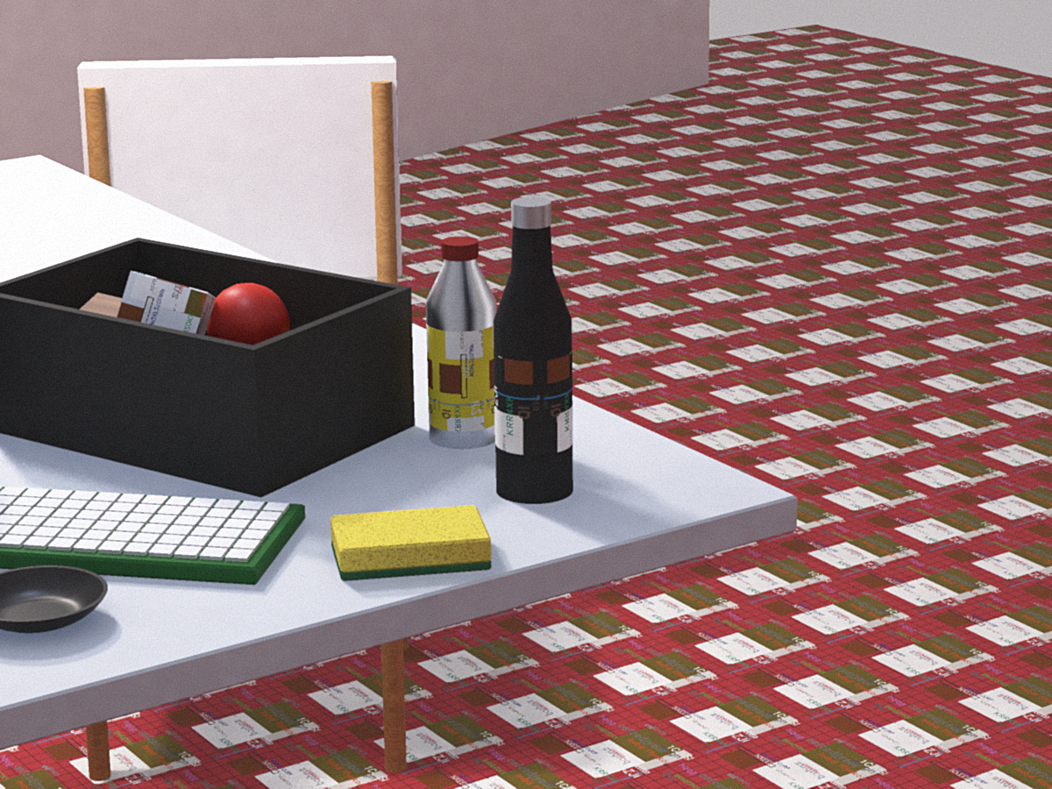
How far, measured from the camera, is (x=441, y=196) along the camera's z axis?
20.466 ft

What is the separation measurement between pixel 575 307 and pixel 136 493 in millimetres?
3338

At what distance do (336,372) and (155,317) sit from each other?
0.513ft

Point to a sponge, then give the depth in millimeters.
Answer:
(410, 543), 1886 millimeters

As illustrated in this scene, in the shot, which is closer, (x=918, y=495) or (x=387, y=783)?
(x=387, y=783)

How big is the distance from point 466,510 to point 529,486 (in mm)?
90

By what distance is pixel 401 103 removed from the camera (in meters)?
6.542

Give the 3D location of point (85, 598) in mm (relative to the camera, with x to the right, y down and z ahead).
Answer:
(-307, 142, 1840)

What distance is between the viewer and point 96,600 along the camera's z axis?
180.6 centimetres

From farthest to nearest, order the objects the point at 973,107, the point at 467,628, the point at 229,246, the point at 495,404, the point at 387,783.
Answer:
1. the point at 973,107
2. the point at 467,628
3. the point at 387,783
4. the point at 229,246
5. the point at 495,404

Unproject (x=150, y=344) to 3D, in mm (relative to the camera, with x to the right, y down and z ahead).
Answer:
(-294, -39, 2069)

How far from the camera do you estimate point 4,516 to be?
6.451 ft

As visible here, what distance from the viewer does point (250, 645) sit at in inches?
70.33

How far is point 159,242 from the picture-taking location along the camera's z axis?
2.307 meters

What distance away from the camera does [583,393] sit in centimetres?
484.2

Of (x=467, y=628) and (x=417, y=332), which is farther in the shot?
(x=467, y=628)

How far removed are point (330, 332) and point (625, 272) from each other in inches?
139.61

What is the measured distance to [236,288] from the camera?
216.2 cm
